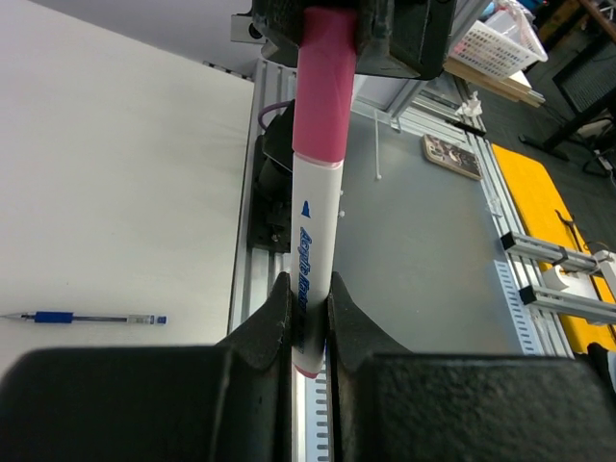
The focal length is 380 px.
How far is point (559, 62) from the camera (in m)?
3.946
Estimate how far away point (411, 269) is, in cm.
58.7
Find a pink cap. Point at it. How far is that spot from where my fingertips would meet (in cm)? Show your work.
Where the fingertips would meet: at (309, 279), depth ≈ 14.9 cm
Pink cap: at (325, 63), depth ≈ 7.4 cm
Forward = object depth - fingertip depth = 7.4 - 14.9 = -7.5 cm
Right of the fingertips ≈ 0.4 cm
Down from the fingertips ≈ -5.2 cm
Total distance = sqrt(forward^2 + right^2 + down^2) = sqrt((-7.5)^2 + 0.4^2 + (-5.2)^2) = 9.1 cm
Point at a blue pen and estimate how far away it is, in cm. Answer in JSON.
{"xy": [37, 317], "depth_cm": 34.3}
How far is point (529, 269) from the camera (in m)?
0.723
